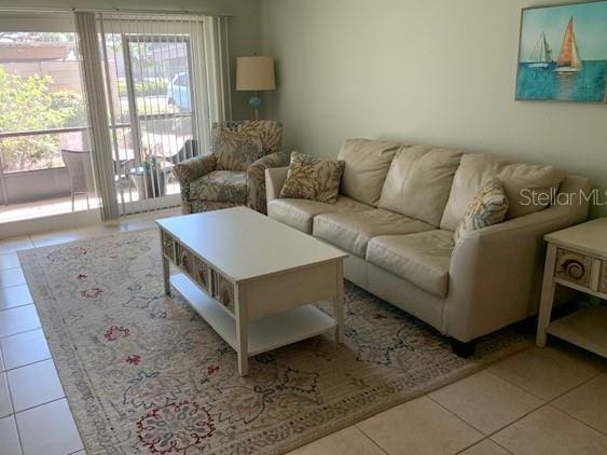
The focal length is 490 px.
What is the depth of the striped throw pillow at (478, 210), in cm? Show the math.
Endpoints: (501, 182), (455, 242)
Physical span ≈ 37.9 cm
Apparent span = √((501 - 455)² + (242 - 182)²) = 76 px
Depth = focal length · physical span / apparent span = 490 · 37.9 / 76 = 244.4 cm
